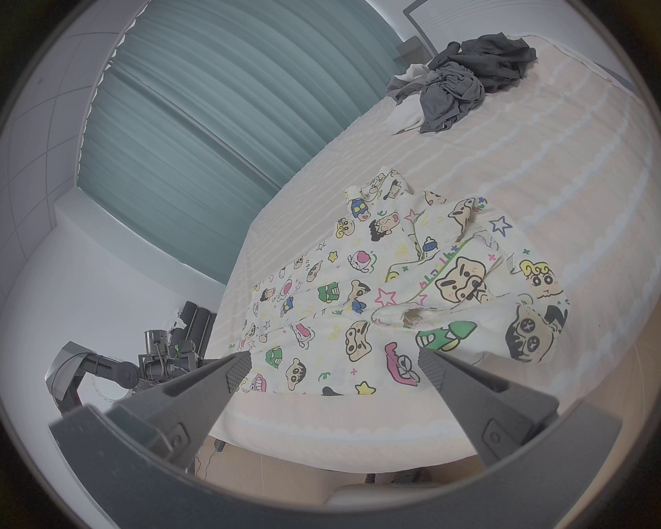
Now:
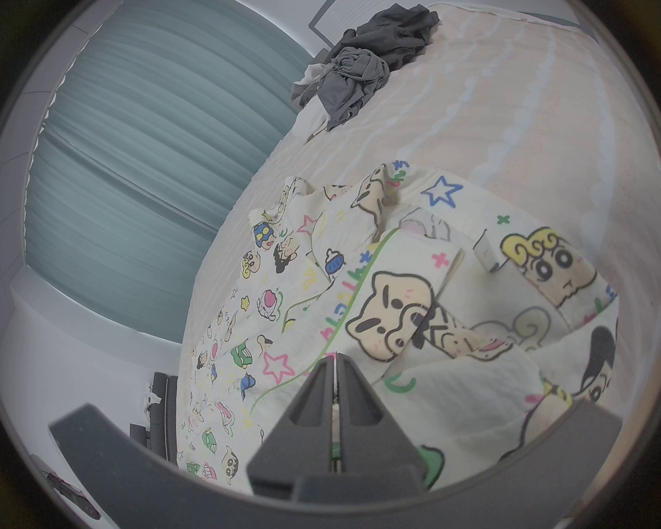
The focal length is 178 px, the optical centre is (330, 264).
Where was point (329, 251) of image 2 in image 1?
[429, 238]
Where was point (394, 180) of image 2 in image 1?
[476, 208]
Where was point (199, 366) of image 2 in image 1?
[263, 299]
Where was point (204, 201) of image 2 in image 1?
[272, 158]
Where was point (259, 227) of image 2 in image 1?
[357, 202]
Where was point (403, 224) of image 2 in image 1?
[475, 236]
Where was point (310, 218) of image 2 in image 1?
[413, 212]
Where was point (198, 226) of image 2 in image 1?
[262, 179]
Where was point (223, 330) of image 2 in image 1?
[302, 273]
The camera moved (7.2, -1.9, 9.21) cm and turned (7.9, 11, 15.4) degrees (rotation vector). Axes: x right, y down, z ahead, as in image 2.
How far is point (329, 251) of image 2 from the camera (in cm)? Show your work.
In image 1: (429, 238)
Lens distortion: too large to triangulate
Estimated depth ≈ 13.3 cm
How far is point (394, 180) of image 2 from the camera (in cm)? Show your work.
In image 1: (476, 208)
Lens distortion: too large to triangulate
Estimated depth ≈ 12.1 cm
